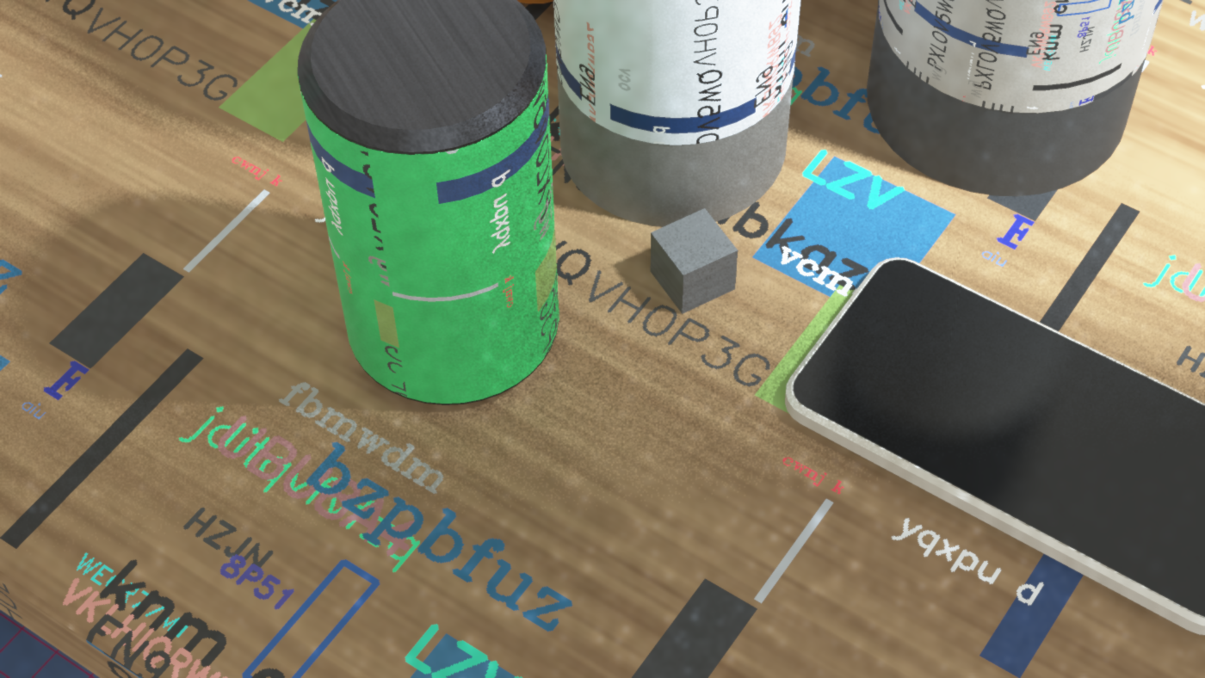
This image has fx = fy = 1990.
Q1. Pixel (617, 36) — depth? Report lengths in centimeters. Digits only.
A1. 58.1

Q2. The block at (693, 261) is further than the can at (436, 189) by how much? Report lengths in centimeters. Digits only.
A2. 9.2

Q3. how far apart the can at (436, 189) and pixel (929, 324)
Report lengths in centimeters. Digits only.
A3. 17.3

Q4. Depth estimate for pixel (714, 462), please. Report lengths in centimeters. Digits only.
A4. 59.1

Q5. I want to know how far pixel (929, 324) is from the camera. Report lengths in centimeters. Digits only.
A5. 61.0

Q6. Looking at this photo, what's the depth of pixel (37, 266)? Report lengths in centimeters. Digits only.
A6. 63.8

